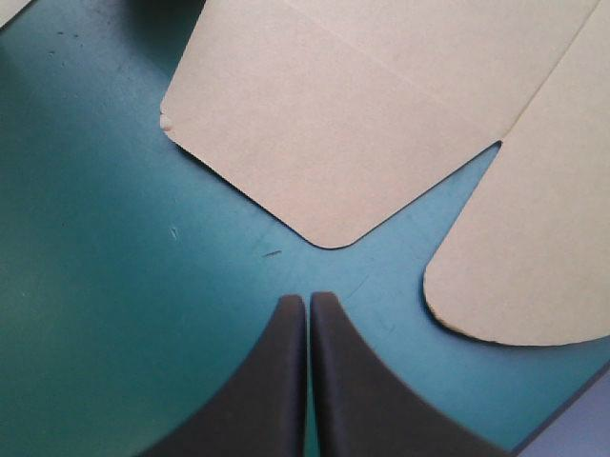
How far off is pixel (335, 48) from whoever took this picture? (in centimeters) Reply in plain English.
Judging by eye, pixel (335, 48) is 26.9 centimetres from the camera.
What is the distance between pixel (450, 324) and pixel (198, 288), measured point to point? (in centimeters) Reply in plain English.
Pixel (450, 324) and pixel (198, 288) sit about 12.0 centimetres from each other.
How much farther from the camera is pixel (125, 143) than pixel (71, 419)? (in centimeters) Reply in plain English.
Subtracting the depth of pixel (71, 419) from that of pixel (125, 143) gives 4.3 centimetres.
How much distance separates the camera from pixel (177, 385)? (in centimeters) Reply in plain English.
The range from the camera to pixel (177, 385) is 21.8 centimetres.
